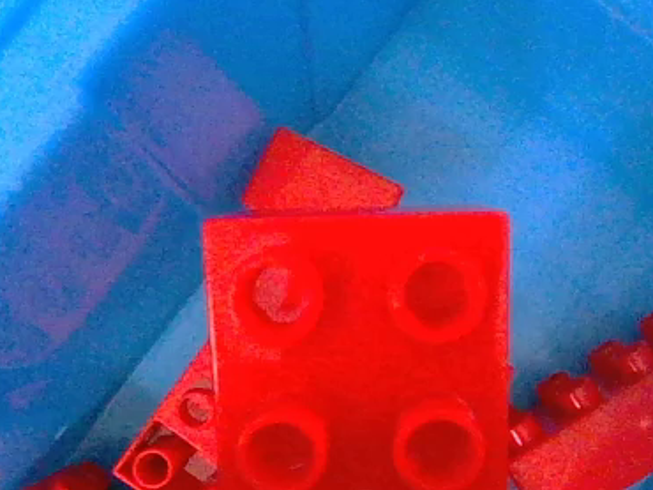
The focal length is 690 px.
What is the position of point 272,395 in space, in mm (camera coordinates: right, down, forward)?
(-6, 16, 73)

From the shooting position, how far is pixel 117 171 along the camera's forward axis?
97mm

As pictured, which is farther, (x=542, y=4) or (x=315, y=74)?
(x=542, y=4)

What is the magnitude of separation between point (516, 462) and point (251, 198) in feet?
0.274

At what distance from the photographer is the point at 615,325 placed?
18.2 cm

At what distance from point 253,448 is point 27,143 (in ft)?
0.135

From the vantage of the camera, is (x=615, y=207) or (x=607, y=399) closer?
(x=607, y=399)

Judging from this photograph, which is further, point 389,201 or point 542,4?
point 542,4

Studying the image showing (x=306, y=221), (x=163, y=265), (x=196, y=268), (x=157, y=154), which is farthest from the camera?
(x=196, y=268)

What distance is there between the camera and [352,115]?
188 mm

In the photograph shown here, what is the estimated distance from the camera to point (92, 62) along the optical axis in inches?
3.07

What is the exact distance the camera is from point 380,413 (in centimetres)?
7.3

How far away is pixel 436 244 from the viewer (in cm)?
7.2

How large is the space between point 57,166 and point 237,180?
7.2cm

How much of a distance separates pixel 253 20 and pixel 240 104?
0.021 meters

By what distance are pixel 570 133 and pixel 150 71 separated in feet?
0.438

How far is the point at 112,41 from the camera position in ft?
0.257

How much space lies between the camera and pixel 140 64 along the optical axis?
85 mm

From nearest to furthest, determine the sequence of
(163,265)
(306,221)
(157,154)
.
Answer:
(306,221)
(157,154)
(163,265)

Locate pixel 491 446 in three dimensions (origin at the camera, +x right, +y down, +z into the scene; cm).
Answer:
(1.8, 2.2, 7.3)

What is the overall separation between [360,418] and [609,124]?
146 mm

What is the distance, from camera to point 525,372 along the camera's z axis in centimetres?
18.1

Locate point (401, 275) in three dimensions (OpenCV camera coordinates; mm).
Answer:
(8, 3, 71)
